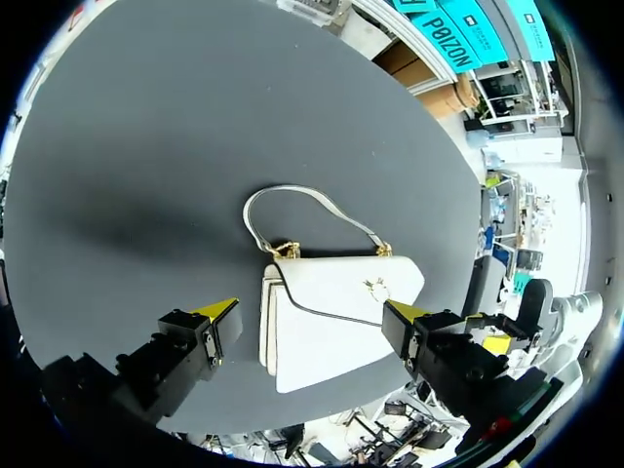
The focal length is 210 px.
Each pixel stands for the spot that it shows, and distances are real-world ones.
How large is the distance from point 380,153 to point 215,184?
0.23m

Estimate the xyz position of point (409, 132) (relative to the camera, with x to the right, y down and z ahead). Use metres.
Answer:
(0.181, -0.186, 0.322)

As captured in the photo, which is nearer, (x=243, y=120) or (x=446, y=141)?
(x=243, y=120)

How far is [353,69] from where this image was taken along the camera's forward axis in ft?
0.83

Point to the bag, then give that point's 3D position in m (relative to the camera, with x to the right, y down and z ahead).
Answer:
(336,316), at (0.021, 0.069, 0.159)

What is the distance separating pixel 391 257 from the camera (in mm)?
247

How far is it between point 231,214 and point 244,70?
0.17 meters

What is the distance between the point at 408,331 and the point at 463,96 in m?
1.07

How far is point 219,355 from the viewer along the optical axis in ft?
0.25

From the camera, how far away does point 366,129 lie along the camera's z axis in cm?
26.9

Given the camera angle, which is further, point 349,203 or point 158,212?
point 349,203

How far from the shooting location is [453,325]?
2.40 inches

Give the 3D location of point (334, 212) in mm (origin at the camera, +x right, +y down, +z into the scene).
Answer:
(28, -24, 251)

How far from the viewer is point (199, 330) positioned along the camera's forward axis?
6.5 cm

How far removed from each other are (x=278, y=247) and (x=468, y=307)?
1.11 m

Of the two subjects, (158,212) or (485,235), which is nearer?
(158,212)

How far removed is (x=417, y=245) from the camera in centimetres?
35.0

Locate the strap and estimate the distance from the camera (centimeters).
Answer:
[323,200], 24.1 centimeters

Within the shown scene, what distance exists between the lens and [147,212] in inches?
5.91
